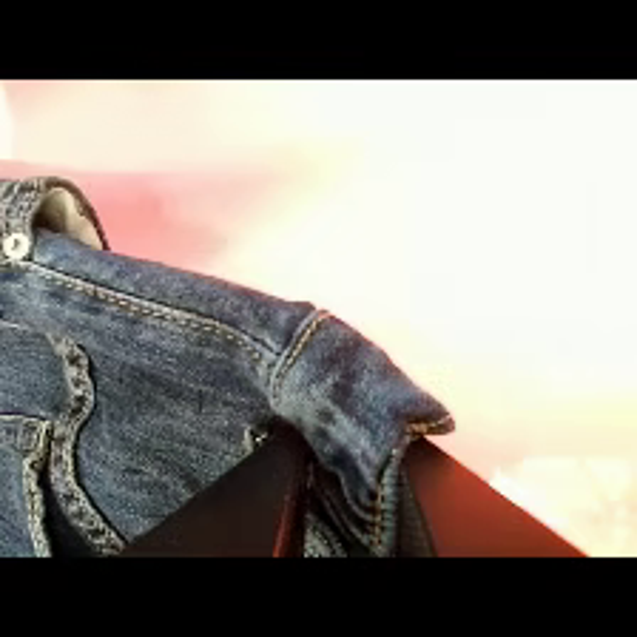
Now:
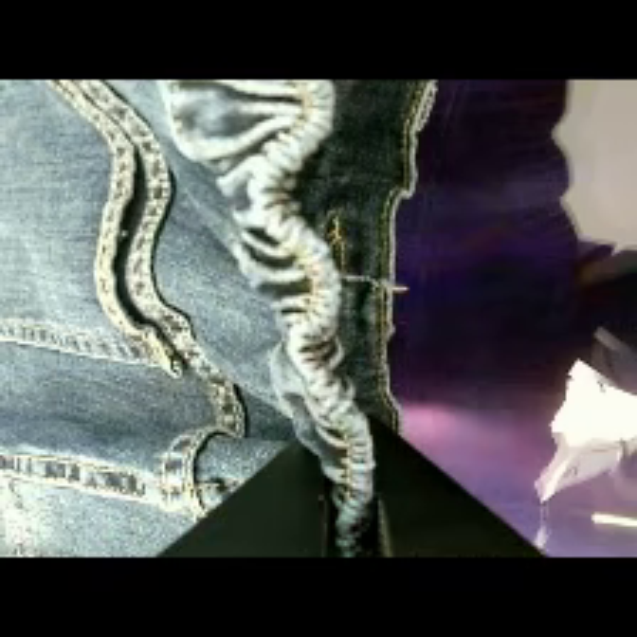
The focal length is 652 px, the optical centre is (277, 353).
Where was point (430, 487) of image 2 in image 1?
on the gripper
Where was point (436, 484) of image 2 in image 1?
on the gripper
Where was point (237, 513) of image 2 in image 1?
on the gripper
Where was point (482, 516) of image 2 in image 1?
on the gripper
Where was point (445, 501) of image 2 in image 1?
on the gripper
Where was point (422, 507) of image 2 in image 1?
on the gripper
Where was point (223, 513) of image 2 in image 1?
on the gripper
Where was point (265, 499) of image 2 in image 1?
on the gripper
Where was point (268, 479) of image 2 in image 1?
on the gripper
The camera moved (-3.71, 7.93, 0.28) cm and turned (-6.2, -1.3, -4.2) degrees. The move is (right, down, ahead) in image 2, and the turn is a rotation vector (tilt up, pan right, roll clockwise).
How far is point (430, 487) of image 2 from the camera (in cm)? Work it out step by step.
Match in image 1: it moves with the camera, so can't triangulate
Depth by eye ≈ 12.0 cm
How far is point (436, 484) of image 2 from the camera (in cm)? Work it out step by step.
Match in image 1: it moves with the camera, so can't triangulate
Depth by eye ≈ 12.1 cm
